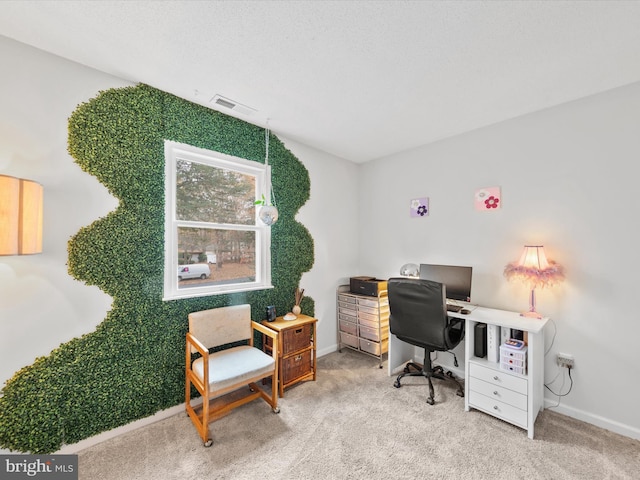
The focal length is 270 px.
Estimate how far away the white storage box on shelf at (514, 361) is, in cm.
209.6
